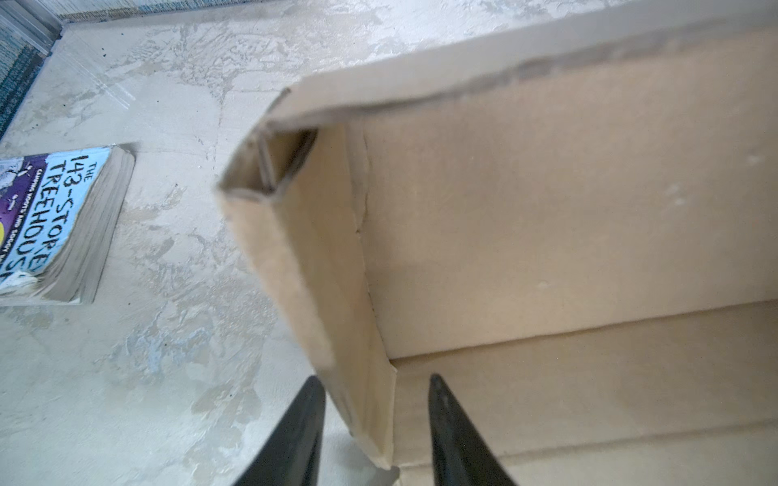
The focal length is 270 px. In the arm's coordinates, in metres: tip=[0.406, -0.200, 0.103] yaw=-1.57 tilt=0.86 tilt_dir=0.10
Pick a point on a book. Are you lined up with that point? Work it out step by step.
Book: pixel (63, 191)
Going straight down, the gripper lands at: (386, 374)
Offset right in the image: about -0.267 m
Offset up in the image: about 0.132 m
Image right, in the arm's axes = (cos(yaw), sin(yaw)) = (cos(-1.57), sin(-1.57)) = (0.001, -1.000)
Image up, in the arm's axes = (-sin(yaw), cos(yaw)) = (1.000, 0.001)
Move = offset right * image right + offset up * image up = -0.267 * (0.001, -1.000) + 0.132 * (1.000, 0.001) = (0.132, 0.267) m
Target = tip + move = (0.406, -0.200) + (0.132, 0.267) = (0.538, 0.067) m
Distance to move = sqrt(0.132^2 + 0.267^2) = 0.298 m
Lined up (within 0.02 m)? 0.298 >= 0.02, so no
